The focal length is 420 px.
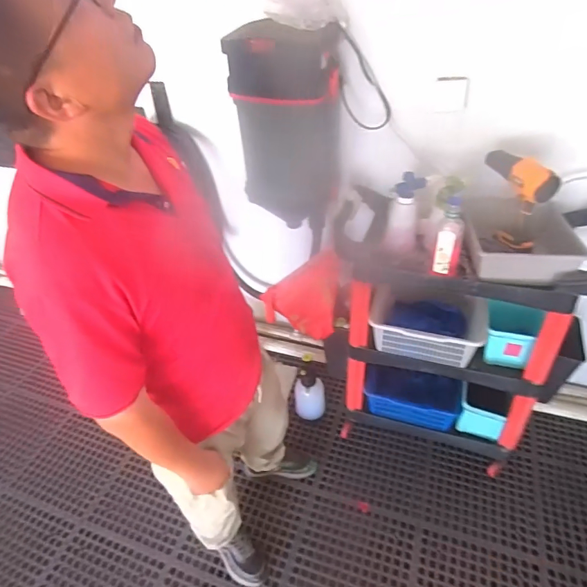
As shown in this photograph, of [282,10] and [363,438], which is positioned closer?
[282,10]

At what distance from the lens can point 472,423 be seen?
5.278ft

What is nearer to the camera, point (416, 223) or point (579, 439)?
point (416, 223)

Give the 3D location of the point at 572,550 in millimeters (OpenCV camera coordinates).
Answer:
(937, 863, 1415)

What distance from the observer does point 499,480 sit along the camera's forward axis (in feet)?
5.217

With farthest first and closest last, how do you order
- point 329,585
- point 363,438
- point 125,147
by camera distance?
point 363,438 > point 329,585 > point 125,147

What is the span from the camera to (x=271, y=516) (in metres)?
1.580

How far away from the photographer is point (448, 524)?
4.907ft

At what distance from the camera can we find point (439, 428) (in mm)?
1642

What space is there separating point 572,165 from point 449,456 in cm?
114.0

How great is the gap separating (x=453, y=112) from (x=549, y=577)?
1.536 metres

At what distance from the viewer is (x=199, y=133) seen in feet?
5.710

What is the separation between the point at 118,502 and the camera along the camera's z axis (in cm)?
166.9

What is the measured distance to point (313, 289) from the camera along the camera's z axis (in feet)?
5.217

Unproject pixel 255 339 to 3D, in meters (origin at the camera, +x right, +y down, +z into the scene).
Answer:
(-0.084, 0.101, 0.923)

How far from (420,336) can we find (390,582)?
814mm

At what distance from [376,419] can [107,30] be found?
1.685 metres

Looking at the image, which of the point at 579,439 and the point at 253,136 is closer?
the point at 253,136

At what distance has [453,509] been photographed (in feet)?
5.061

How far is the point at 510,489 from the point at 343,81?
158.7 centimetres

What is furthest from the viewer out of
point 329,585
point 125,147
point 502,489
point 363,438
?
point 363,438

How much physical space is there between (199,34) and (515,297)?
1.428 meters

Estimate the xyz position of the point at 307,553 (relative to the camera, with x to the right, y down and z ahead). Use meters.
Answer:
(0.049, 0.905, 1.469)
